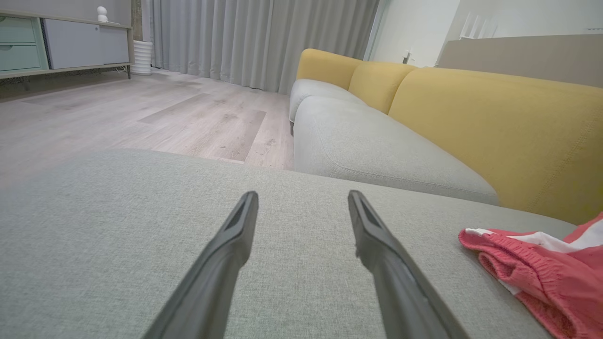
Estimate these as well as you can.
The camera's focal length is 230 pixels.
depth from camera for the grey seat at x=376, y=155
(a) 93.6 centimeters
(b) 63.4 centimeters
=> b
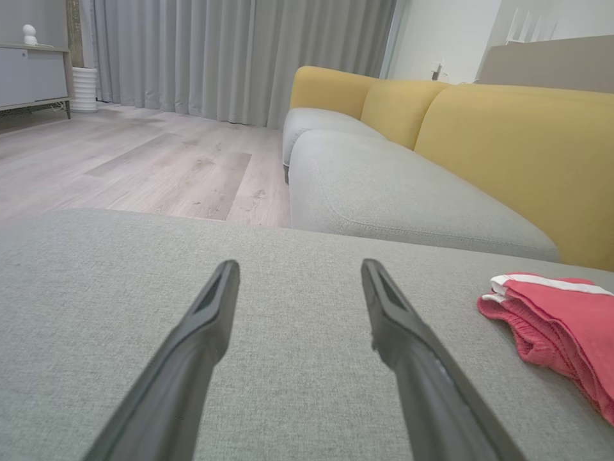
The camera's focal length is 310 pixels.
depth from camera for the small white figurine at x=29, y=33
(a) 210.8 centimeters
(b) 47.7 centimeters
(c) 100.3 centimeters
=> a
